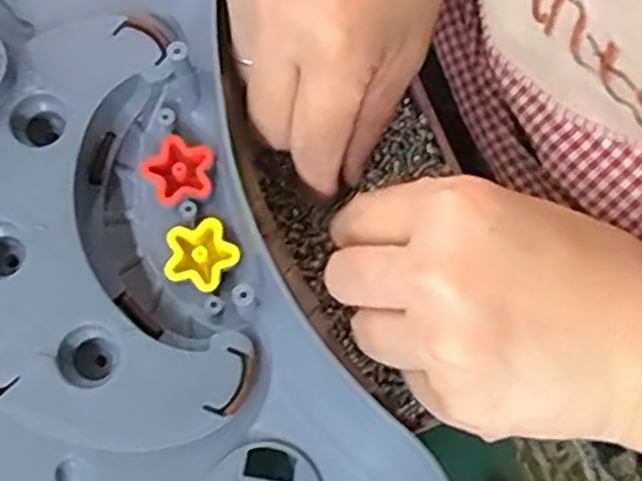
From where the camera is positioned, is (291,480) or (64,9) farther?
(64,9)

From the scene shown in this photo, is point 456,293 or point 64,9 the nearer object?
point 456,293

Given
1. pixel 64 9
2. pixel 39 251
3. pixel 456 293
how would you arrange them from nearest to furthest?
pixel 456 293
pixel 39 251
pixel 64 9

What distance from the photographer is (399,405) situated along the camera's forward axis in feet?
0.942

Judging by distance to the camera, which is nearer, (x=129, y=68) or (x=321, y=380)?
(x=321, y=380)

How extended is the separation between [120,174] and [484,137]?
14.6 cm

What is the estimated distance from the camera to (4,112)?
0.898 feet

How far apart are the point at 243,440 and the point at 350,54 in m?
0.130

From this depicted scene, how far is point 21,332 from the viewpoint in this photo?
25.2 centimetres

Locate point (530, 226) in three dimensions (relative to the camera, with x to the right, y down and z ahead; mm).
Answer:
(57, -4, 203)

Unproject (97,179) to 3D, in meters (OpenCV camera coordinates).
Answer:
(-0.086, -0.024, 0.289)

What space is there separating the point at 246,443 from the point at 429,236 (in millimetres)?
98

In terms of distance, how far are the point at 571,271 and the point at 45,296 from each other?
0.564ft

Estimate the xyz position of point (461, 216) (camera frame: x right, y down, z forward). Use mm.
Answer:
(38, -7, 202)

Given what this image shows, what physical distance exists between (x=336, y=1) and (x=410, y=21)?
0.103 feet

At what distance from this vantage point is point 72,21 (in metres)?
0.286

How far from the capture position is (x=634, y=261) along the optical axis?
8.13 inches

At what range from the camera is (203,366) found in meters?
0.253

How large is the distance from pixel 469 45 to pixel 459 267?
0.142 meters

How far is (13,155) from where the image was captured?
0.884 ft

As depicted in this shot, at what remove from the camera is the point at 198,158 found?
0.938 feet

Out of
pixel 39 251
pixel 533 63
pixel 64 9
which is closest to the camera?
pixel 533 63

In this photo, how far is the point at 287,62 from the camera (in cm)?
23.8
